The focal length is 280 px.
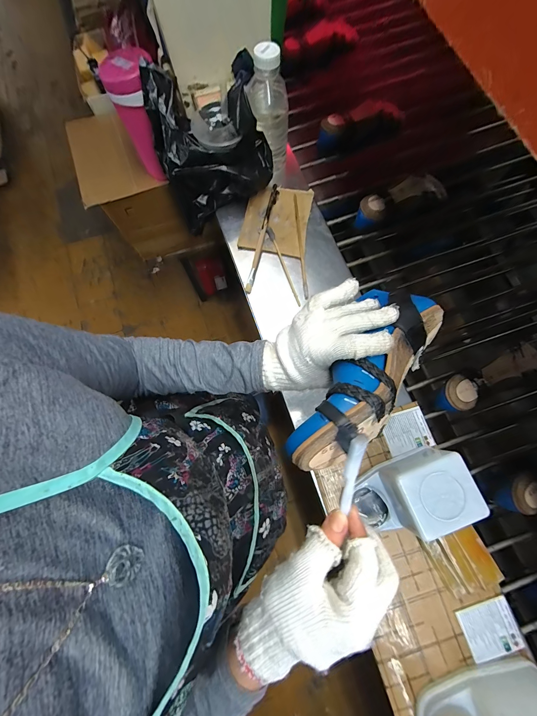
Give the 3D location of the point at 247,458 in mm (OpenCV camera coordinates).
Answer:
(-28, 135, 382)

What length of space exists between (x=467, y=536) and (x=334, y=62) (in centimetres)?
126.2

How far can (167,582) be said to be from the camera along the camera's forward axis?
0.645 ft

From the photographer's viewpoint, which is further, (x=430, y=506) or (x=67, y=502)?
(x=430, y=506)

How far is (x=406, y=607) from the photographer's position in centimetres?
47.4

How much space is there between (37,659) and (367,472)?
486mm

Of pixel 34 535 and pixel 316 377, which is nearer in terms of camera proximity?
pixel 34 535

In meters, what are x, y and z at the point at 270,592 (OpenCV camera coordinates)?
(0.001, 0.187, 0.227)

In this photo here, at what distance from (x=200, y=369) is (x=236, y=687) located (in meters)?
0.282

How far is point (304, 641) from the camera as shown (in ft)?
0.674

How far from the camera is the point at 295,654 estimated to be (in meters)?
0.208

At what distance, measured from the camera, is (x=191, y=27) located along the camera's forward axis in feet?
2.059

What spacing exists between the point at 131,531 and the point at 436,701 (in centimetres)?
57.1

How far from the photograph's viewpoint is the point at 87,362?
0.854ft

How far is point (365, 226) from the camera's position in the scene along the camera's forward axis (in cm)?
69.1

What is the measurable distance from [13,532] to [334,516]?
0.697 ft

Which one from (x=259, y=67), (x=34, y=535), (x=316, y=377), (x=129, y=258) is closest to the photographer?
(x=34, y=535)

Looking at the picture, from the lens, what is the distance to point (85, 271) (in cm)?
171.9

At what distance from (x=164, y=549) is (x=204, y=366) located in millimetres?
191

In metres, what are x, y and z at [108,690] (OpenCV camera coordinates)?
(-0.084, 0.174, 0.149)

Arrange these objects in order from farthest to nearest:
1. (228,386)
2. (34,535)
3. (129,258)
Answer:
(129,258)
(228,386)
(34,535)

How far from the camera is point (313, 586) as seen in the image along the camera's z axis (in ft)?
0.707

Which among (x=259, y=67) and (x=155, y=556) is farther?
(x=259, y=67)
